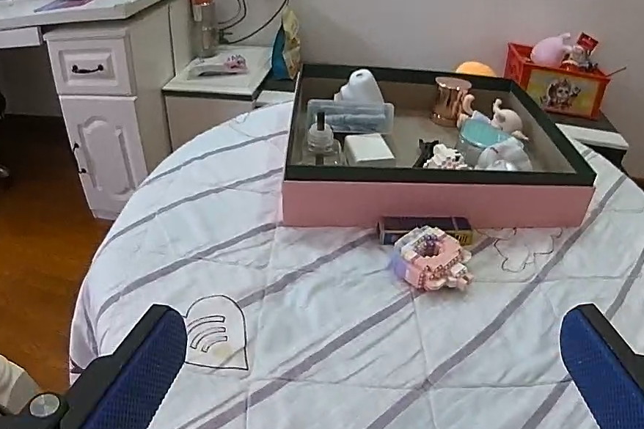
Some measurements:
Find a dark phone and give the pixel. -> not in view
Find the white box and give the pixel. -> (370, 150)
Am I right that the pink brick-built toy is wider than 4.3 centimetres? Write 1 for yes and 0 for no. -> 1
